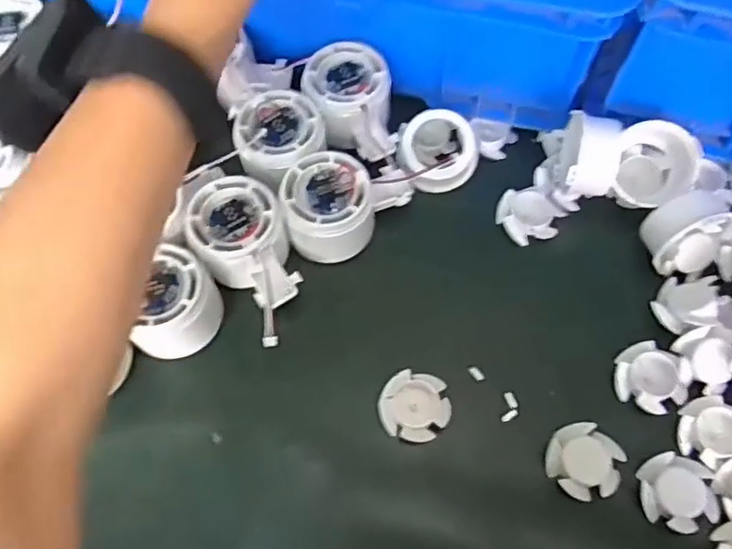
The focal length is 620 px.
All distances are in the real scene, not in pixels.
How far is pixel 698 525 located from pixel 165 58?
0.357 metres

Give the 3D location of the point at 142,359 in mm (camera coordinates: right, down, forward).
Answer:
(-138, 53, 384)

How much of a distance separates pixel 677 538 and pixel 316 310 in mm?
245

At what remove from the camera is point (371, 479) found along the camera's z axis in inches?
14.98

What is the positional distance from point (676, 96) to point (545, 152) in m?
0.088

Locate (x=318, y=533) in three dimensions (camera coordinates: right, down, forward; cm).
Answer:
(-2.8, 15.4, 36.9)

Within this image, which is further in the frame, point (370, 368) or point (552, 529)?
point (370, 368)

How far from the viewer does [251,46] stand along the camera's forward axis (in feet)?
1.466

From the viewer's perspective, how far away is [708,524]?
1.109ft

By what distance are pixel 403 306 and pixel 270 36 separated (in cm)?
21.6

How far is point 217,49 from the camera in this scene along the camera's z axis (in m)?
0.259

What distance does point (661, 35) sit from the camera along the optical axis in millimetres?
352

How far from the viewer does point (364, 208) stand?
1.239 ft

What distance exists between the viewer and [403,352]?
0.397 meters

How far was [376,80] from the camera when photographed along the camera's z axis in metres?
0.421

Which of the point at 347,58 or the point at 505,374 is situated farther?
the point at 347,58

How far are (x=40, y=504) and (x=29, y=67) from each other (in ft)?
0.542

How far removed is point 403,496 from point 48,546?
0.222 m

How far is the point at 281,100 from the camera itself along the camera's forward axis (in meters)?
0.414

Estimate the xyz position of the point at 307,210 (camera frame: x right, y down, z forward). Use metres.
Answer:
(-0.036, -0.039, 0.382)
